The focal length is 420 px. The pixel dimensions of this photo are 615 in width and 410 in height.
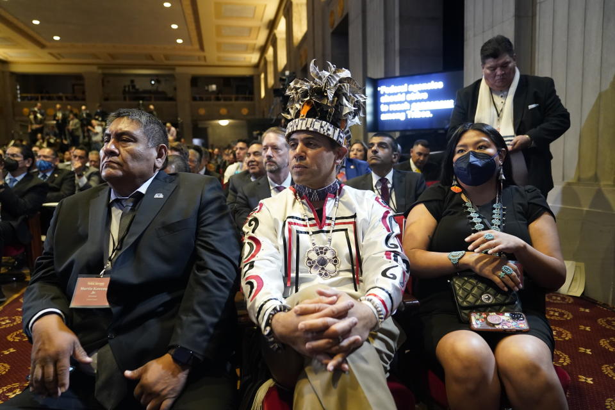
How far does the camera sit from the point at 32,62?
2248 cm

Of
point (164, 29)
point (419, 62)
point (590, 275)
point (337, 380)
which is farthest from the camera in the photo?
point (164, 29)

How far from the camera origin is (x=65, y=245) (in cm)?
155

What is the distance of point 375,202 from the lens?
1.65 meters

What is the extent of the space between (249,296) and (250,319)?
0.19m

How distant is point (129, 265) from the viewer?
1455mm

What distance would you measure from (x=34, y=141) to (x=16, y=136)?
6.05 m

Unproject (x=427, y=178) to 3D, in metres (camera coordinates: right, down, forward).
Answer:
(1.63, -0.36, 5.65)

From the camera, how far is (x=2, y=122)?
22.0 m

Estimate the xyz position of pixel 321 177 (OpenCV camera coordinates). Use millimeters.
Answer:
(56, -109, 1616)

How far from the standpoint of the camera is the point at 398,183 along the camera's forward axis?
3740 millimetres

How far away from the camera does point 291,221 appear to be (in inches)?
60.7

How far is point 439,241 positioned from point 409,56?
567 centimetres

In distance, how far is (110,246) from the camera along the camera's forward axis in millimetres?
1568

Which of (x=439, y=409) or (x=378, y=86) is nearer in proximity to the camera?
(x=439, y=409)

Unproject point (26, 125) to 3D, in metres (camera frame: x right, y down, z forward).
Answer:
(-15.62, -4.44, 23.08)

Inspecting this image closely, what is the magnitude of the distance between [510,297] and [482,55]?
6.21 ft

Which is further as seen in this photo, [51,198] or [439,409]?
[51,198]

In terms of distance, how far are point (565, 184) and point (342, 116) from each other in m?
2.97

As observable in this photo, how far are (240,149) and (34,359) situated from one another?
540cm

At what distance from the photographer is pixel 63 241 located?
1.56 meters

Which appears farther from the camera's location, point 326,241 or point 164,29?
point 164,29

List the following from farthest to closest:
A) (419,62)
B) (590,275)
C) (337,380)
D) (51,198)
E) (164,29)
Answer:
(164,29) → (419,62) → (51,198) → (590,275) → (337,380)
